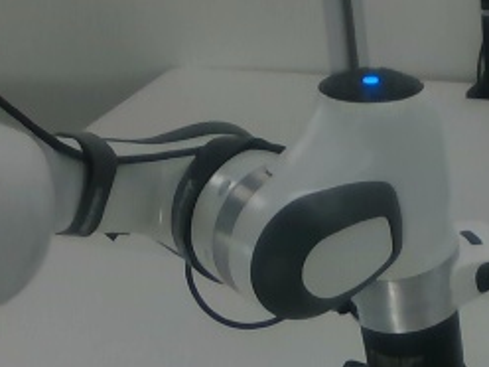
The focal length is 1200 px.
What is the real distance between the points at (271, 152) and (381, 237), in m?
0.10
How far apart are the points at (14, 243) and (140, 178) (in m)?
0.19
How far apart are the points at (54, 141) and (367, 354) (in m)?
0.29
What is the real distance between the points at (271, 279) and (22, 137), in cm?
18.0
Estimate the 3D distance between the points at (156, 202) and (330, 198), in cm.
13.2
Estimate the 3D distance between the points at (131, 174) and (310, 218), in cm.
13.2
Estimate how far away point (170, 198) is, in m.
0.81
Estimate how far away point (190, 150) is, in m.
0.81
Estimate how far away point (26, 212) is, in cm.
61.5
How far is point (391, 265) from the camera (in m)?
0.82
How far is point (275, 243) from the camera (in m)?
0.74
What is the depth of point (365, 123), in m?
0.75
